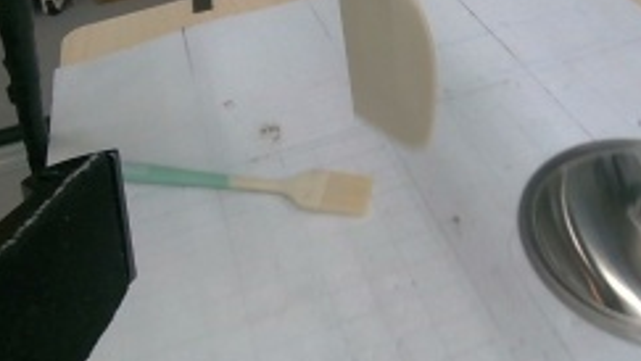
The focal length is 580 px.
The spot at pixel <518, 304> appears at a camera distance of 31cm.
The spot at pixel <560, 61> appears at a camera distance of 44cm.
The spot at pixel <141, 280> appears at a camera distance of 36cm.
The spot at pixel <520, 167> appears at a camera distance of 37cm.
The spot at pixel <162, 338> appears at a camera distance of 33cm.
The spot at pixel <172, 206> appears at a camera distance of 39cm.
